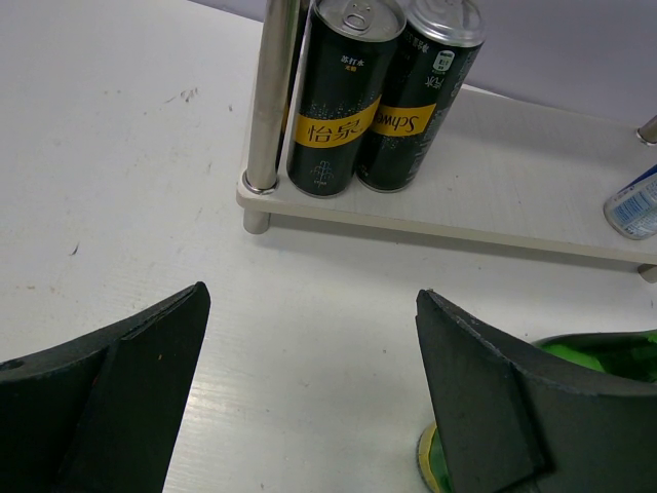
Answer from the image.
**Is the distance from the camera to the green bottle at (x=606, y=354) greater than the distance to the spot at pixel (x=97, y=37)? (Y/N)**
N

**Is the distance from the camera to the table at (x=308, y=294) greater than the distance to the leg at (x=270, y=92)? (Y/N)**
Y

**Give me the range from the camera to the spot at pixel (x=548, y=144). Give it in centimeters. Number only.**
44.1

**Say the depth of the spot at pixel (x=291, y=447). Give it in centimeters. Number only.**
29.9

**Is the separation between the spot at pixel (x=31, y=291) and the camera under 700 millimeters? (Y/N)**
Y

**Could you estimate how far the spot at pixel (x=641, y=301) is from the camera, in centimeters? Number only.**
44.5

